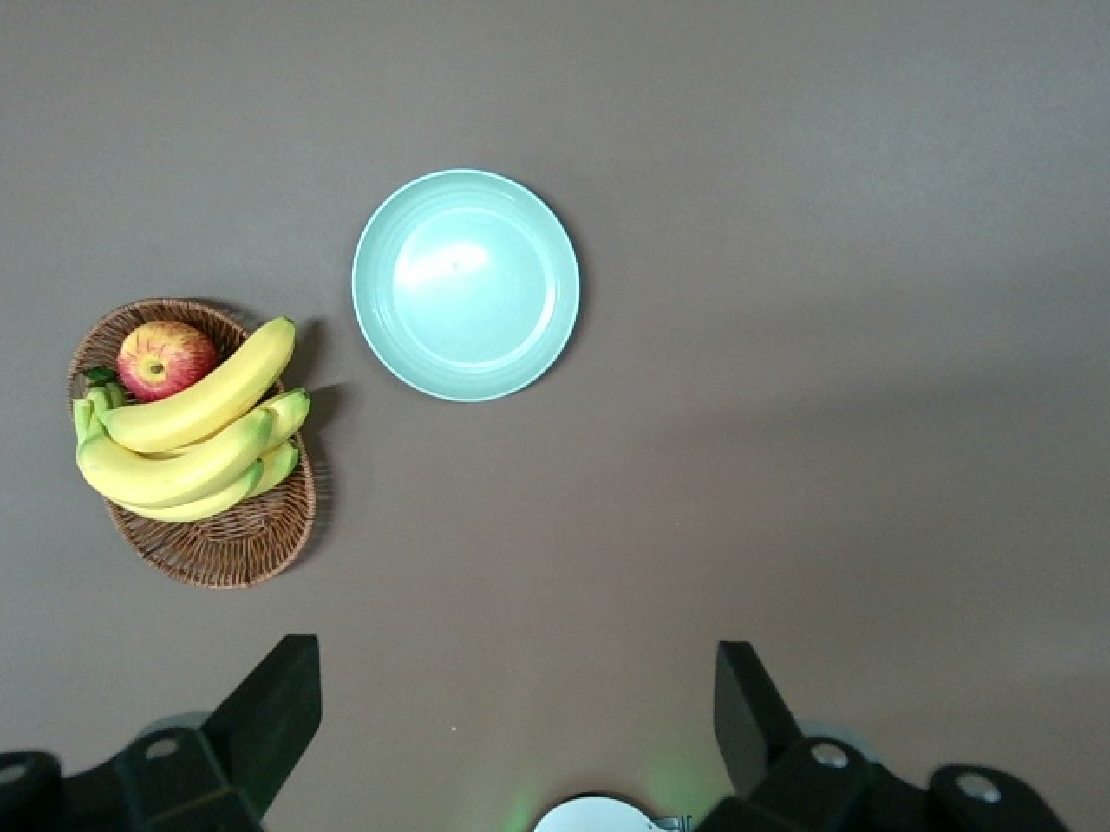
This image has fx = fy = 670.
Prompt: Tell me the width of the plate at <463, 276> in the real world.
Response: around 19.7 cm

Prompt: What depth does the camera see the plate at <463, 276> at?
Response: around 59.8 cm

